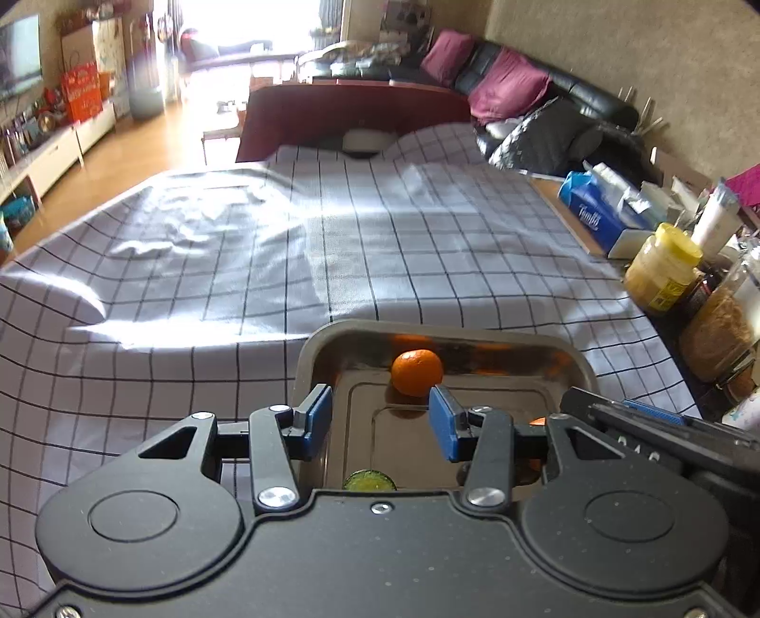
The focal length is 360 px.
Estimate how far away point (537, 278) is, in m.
0.38
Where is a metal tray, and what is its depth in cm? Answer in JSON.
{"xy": [577, 357], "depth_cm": 28.7}
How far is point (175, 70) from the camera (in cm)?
277.5
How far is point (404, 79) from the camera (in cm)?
248.1
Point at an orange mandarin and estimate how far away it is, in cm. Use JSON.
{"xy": [417, 372], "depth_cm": 26.2}
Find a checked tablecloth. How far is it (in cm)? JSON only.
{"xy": [285, 246], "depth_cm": 37.3}
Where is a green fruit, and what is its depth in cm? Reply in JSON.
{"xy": [369, 481], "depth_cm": 20.1}
